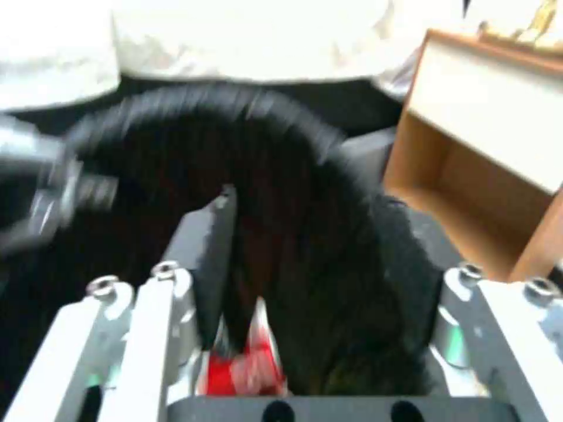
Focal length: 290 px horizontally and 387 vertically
From where this photo was taken, how far away is the dark bin at pixel (235,108) (centimetres)? Say it as you would aloud.
twenty-two centimetres
From where this photo was taken, how far away is point (105,153) (centimetres)? Say it as you would aloud.
nineteen centimetres
From where this photo was taken, how far away is point (336,183) (centimetres)? Say it as you would aloud.
twenty-one centimetres
From where this photo was taken, how far away is point (114,70) (centimetres)? Say it as you would aloud.
forty-four centimetres
